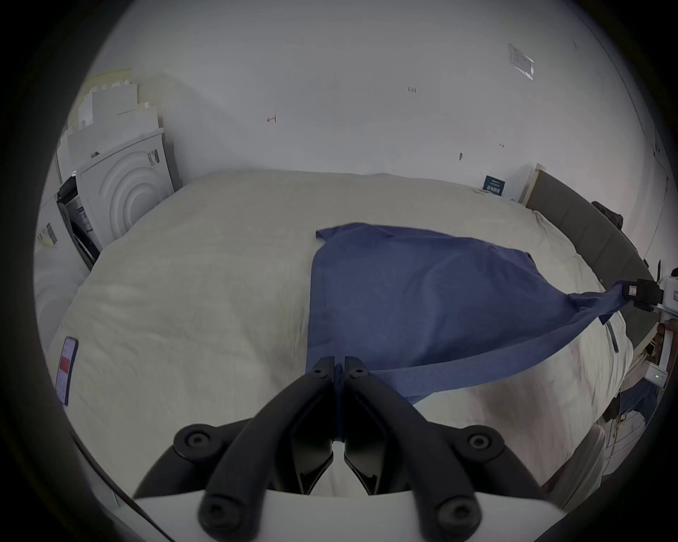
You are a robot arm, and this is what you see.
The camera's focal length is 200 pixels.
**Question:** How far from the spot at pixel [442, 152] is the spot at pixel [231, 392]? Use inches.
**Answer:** 47.1 inches

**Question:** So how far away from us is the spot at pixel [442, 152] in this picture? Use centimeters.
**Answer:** Roughly 82.9 centimeters.

